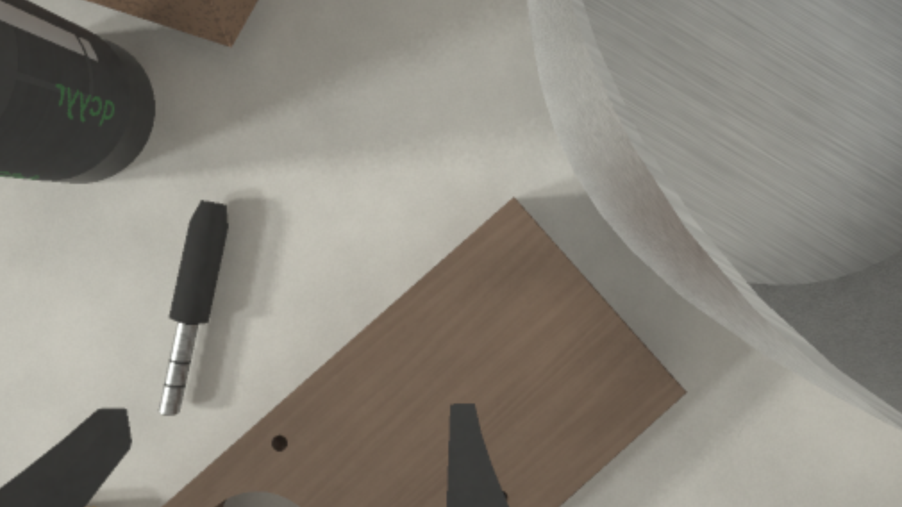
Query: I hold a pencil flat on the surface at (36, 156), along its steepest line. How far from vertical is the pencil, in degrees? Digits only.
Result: 0
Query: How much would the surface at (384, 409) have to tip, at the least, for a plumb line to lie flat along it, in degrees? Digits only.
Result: 90
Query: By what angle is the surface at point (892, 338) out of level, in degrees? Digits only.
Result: 81
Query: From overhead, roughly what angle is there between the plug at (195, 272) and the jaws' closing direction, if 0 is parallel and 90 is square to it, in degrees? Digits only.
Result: 79
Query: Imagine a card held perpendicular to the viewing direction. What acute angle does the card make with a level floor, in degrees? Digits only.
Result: 4
